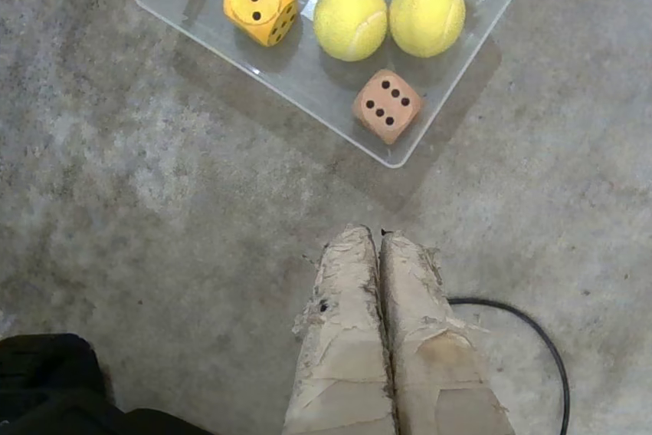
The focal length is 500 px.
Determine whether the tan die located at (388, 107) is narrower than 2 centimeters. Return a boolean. false
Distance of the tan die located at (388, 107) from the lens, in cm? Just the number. 42.6
